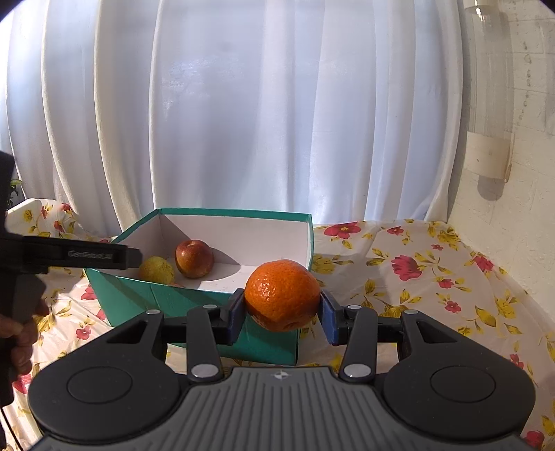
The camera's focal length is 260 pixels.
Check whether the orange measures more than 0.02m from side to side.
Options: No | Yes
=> Yes
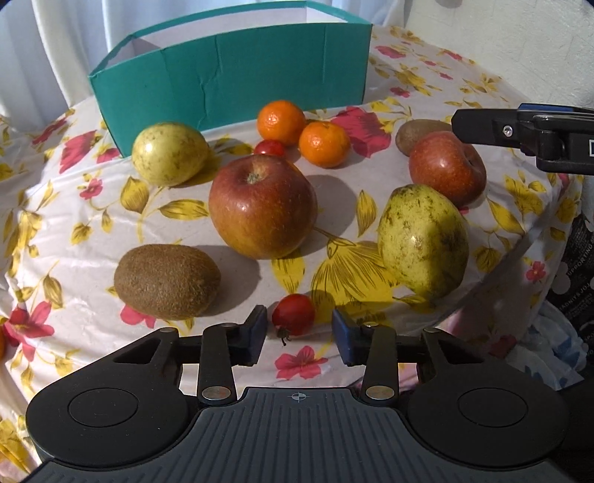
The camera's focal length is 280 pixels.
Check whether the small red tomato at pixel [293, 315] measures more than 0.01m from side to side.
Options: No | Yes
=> Yes
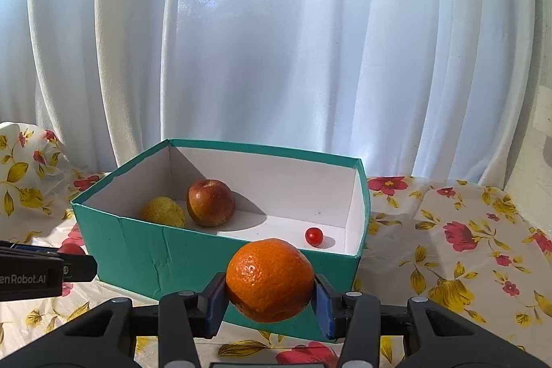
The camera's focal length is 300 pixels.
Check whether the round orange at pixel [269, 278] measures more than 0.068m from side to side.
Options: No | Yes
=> No
